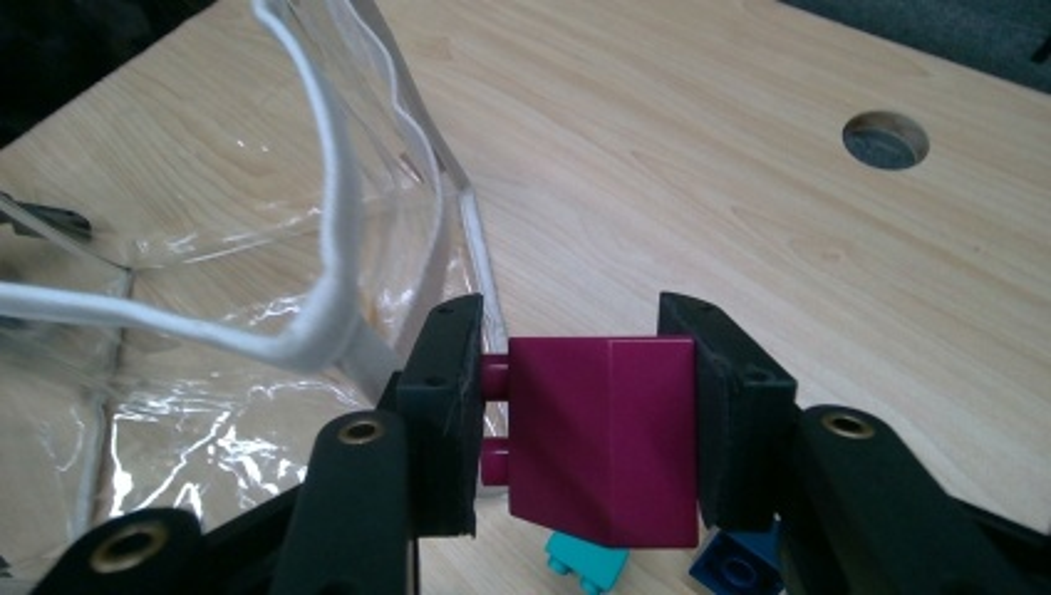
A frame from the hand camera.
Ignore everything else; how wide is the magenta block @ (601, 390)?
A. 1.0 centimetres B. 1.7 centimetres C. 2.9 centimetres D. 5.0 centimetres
C.
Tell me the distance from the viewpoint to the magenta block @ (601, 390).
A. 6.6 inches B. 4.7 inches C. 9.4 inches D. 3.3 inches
D.
